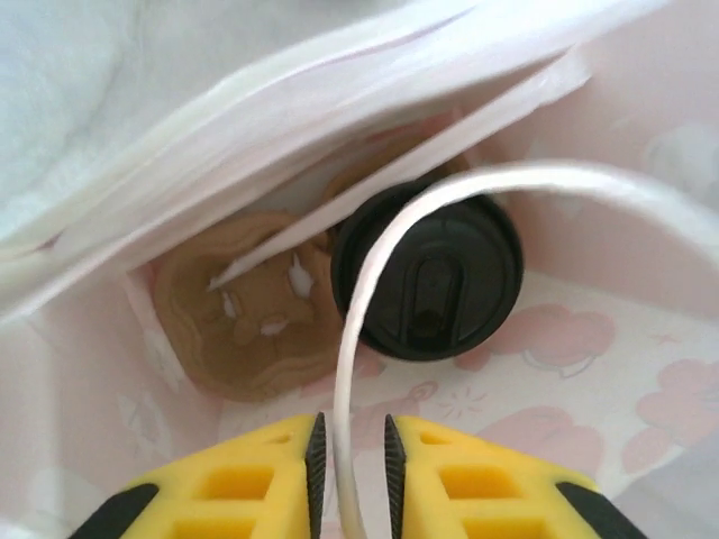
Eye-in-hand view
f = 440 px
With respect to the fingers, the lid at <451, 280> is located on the right.
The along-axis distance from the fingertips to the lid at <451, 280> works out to 105 mm.
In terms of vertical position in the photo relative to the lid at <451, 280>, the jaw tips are further down.
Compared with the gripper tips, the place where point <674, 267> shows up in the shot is higher.
